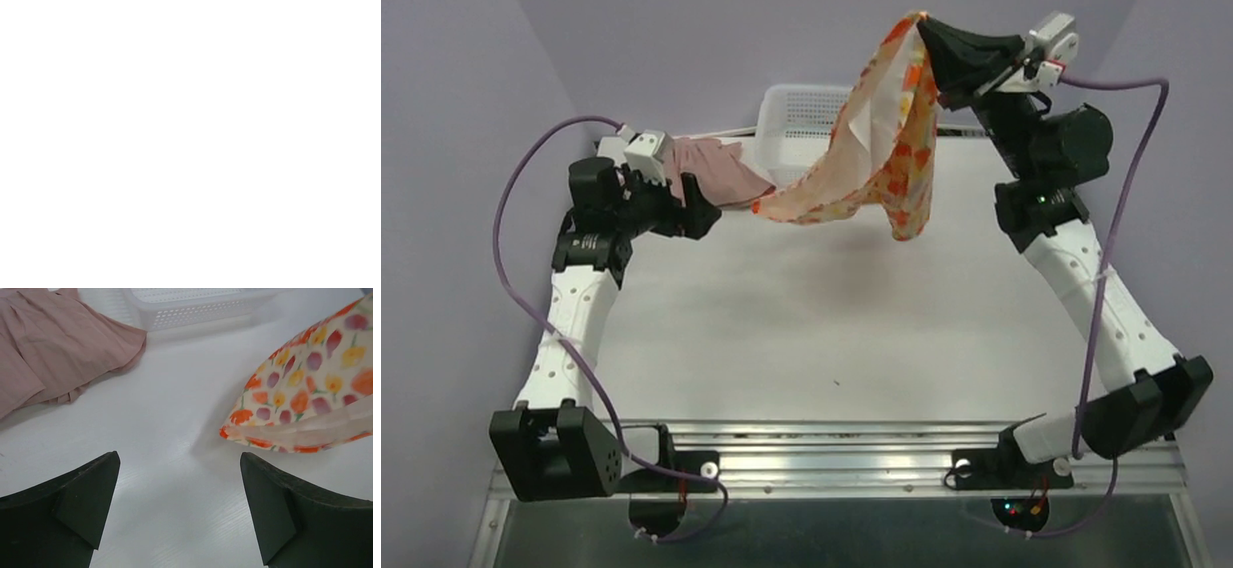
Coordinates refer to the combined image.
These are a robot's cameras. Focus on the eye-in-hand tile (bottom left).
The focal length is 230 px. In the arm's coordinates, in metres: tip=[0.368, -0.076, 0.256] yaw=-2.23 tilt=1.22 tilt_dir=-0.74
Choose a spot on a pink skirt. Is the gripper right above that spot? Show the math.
Pink skirt: pixel (53, 346)
Spot straight below the gripper: (152, 486)
Gap right in the image ≈ -0.154 m
Gap up in the image ≈ 0.181 m
Image right, in the arm's axes = (cos(yaw), sin(yaw)) = (cos(-2.23), sin(-2.23)) = (-0.612, -0.790)
Image up, in the arm's axes = (-sin(yaw), cos(yaw)) = (0.790, -0.612)
Move = gap right × image right + gap up × image up = -0.154 × (-0.612, -0.790) + 0.181 × (0.790, -0.612) = (0.237, 0.011) m
Target = tip + move = (0.368, -0.076) + (0.237, 0.011) = (0.605, -0.065) m
Length of the move = √(0.237² + 0.011²) = 0.237 m
Lined up (within 0.02 m)? 0.237 ≥ 0.02, so no
